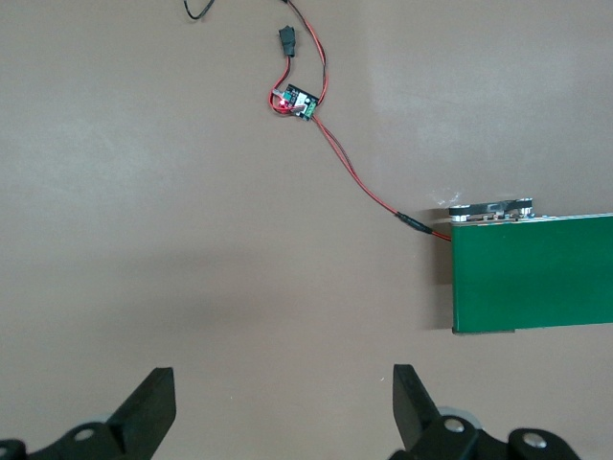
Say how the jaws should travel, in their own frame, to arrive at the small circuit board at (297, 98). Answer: 8 millimetres left; 223 millimetres up; 385 millimetres forward
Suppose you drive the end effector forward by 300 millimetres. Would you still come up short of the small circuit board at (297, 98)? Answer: Yes
